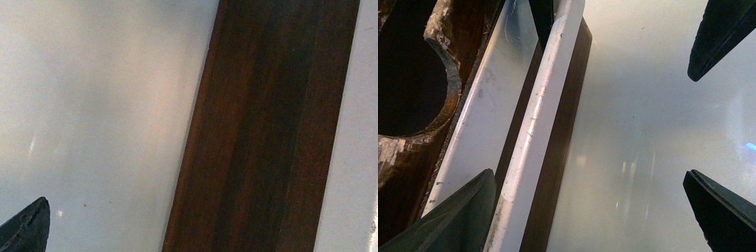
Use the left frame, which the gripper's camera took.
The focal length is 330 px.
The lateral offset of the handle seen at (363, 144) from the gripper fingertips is 4.3 cm to the right.
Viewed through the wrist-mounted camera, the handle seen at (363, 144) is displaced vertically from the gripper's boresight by 2.8 cm up.
